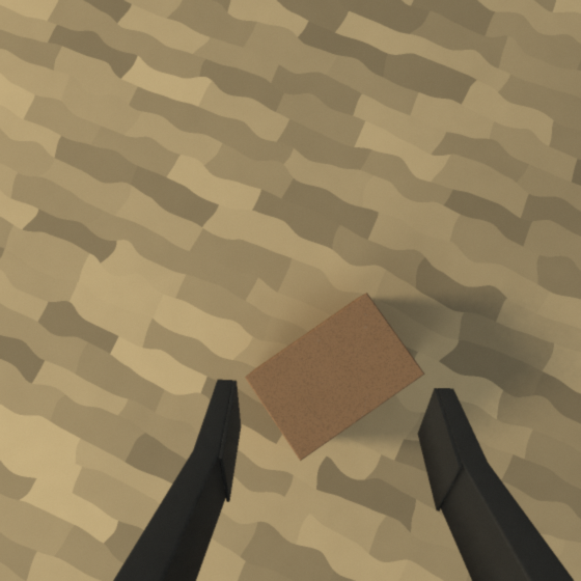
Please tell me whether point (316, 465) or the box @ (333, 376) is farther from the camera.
point (316, 465)
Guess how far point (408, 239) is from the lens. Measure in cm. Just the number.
28.0
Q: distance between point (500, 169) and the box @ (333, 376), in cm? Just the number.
19.0
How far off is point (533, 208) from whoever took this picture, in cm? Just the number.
27.8
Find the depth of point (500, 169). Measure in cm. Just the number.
28.2
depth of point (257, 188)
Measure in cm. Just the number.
28.7
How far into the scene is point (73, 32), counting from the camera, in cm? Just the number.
30.4
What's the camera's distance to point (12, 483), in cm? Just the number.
27.6
